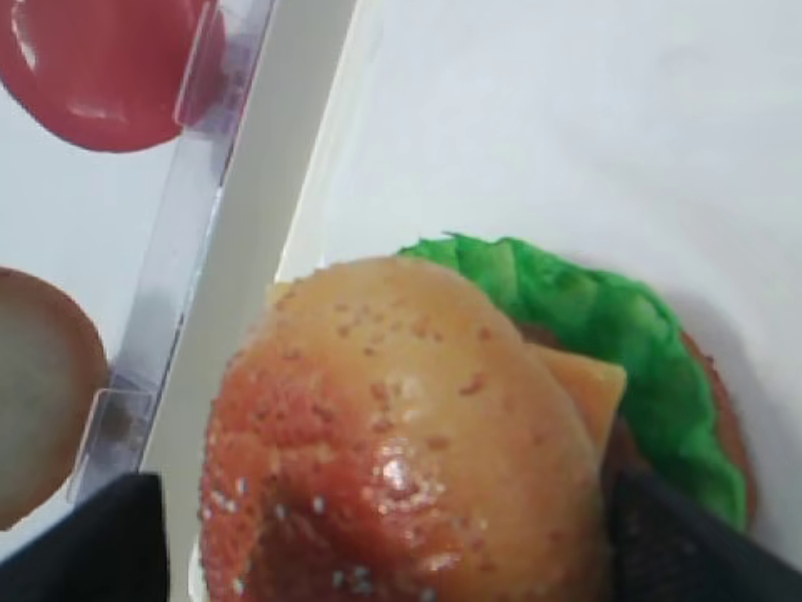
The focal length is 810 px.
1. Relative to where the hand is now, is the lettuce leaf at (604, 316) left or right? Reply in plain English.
The lateral correction needed for the lettuce leaf at (604, 316) is to the right.
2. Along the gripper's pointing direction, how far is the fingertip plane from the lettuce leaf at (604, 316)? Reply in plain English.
For the fingertips to be even with the lettuce leaf at (604, 316), the arm must advance 0.060 metres.
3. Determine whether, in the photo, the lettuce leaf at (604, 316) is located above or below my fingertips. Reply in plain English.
In the photo, the lettuce leaf at (604, 316) is above the fingertips.
